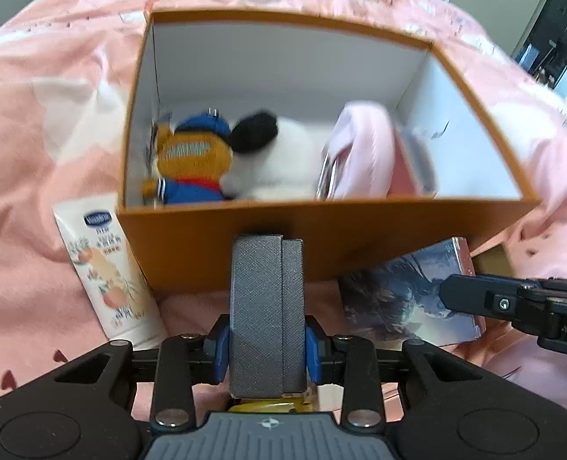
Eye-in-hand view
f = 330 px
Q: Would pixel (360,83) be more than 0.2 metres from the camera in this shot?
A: Yes.
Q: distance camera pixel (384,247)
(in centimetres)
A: Roughly 21.5 centimetres.
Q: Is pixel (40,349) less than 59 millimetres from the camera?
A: No.
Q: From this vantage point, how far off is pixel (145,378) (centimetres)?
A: Roughly 8.9 centimetres.
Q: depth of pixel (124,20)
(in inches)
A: Roughly 16.2 inches.
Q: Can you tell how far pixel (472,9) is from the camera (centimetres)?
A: Roughly 157.5 centimetres.
